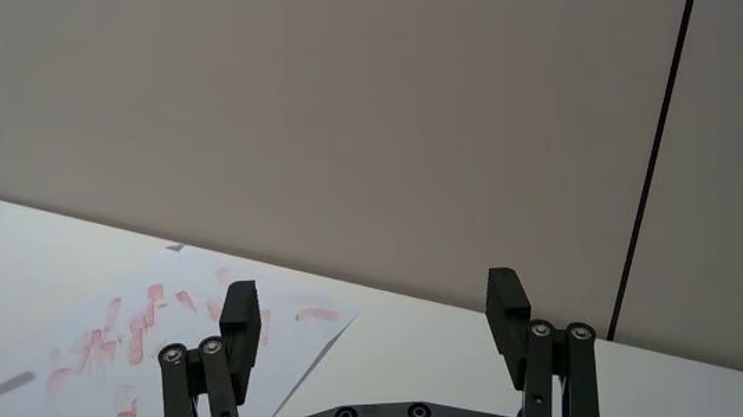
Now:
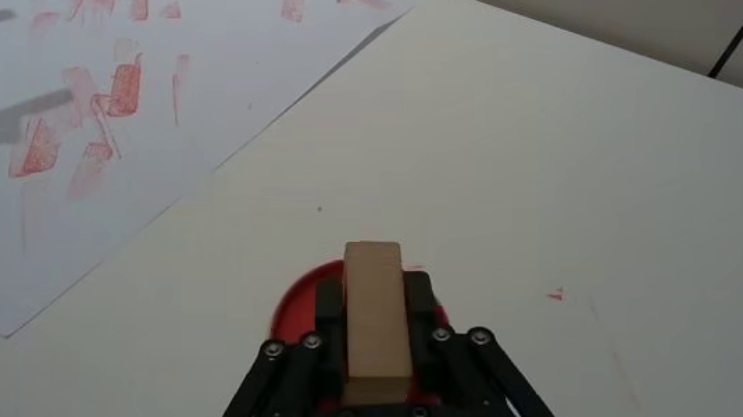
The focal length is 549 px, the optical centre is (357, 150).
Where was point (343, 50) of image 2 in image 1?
[302, 367]
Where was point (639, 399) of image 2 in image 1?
out of view
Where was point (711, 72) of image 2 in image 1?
[608, 336]
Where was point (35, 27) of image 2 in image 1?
[50, 385]
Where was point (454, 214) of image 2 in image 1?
out of view
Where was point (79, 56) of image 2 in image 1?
[86, 409]
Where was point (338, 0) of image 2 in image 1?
[297, 316]
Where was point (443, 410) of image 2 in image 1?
on the gripper
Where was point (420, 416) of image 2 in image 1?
on the gripper
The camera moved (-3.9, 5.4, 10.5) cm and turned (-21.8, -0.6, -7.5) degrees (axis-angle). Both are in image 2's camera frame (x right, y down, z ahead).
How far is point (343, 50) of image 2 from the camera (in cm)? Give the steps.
Match in image 1: (302, 367)
Lens distortion: small
Without the rotation = (302, 367) rotated by (21.8, 0.6, 7.5) degrees = (299, 140)
Disparity in y = 140 - 50 = 90 px
Pixels from centre = 140 - 150 = -10 px
Depth = (focal length · move down - pixels from centre · move ahead) / disparity = (549 · 5.4 - (-10) · 10.5) / 90 = (2964.6 - (-105)) / 90 = 3069.6 / 90 = 34.1 cm
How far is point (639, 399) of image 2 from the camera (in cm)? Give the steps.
Match in image 1: out of view, so can't triangulate
Depth ≈ 20.0 cm
